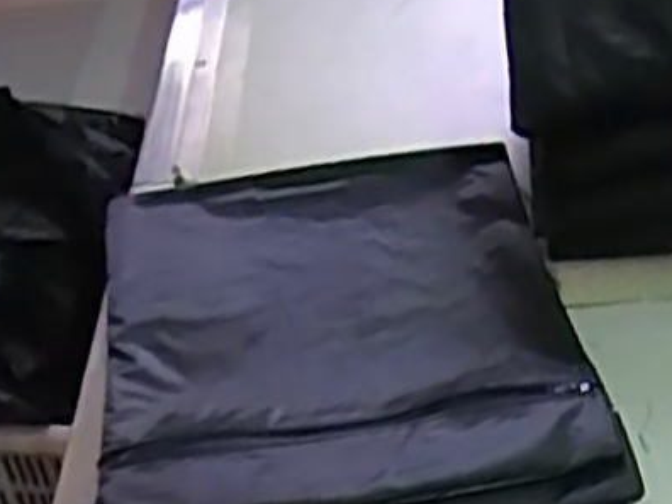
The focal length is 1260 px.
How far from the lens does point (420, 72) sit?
3.465 ft

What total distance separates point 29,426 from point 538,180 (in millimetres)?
710

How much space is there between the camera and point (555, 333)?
74.4 centimetres

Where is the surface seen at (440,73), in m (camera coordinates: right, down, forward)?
(0.087, -0.147, 1.056)

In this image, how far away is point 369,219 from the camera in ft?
2.774

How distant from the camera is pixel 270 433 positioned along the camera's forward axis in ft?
2.238

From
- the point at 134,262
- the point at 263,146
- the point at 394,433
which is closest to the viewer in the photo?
the point at 394,433

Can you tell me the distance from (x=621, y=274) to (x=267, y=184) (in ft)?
0.814

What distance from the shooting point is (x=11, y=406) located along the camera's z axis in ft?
4.258

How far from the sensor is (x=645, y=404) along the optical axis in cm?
68.3

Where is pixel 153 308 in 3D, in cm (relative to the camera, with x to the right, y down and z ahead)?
(-11.3, 3.5, 79.4)

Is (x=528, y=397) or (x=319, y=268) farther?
(x=319, y=268)

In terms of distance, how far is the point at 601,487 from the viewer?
24.58 inches

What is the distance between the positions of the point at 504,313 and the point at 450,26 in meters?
0.408

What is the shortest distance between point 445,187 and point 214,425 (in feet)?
0.864

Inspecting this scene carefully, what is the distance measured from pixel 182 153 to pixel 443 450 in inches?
16.93

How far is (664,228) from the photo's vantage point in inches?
30.74

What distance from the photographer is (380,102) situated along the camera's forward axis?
3.462 feet

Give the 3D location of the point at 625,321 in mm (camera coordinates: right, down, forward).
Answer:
(173, 41, 745)

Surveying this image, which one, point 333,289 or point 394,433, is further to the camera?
point 333,289

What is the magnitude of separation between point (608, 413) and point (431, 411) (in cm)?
9.6

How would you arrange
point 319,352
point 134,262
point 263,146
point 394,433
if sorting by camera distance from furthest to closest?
1. point 263,146
2. point 134,262
3. point 319,352
4. point 394,433

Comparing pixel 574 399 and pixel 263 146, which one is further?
pixel 263 146
